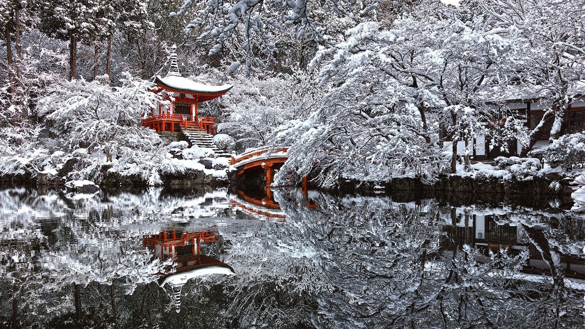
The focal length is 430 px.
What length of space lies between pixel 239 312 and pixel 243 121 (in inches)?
906

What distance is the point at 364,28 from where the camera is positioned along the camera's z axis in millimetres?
12969

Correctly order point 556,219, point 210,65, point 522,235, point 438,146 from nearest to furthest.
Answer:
point 522,235 → point 556,219 → point 438,146 → point 210,65

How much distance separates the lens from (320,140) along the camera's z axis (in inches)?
570

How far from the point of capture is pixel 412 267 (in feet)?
16.0

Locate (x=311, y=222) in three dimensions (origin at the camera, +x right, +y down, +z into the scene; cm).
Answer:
(38, 117, 871)

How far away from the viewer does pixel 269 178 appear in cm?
2220

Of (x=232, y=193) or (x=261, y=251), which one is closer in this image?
(x=261, y=251)

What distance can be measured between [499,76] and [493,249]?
31.0 ft

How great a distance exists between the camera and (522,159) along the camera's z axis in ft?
46.8

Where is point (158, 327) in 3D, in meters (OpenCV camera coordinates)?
(-1.00, 1.21, 3.21)

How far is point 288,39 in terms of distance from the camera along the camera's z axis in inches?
1059

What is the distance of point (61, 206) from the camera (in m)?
12.5

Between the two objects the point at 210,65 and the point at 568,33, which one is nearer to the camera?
the point at 568,33

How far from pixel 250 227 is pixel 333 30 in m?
17.1

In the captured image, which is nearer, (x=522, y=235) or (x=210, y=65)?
(x=522, y=235)

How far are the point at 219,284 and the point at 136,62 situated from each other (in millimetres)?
33132

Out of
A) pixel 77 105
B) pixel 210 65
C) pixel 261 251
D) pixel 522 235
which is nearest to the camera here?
pixel 261 251

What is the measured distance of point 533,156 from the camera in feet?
50.7

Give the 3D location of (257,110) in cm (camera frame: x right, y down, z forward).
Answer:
(-200, -315, 2495)

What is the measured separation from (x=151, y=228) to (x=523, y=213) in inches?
315

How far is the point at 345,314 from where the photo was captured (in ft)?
11.5

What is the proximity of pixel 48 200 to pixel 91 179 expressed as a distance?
7.97m
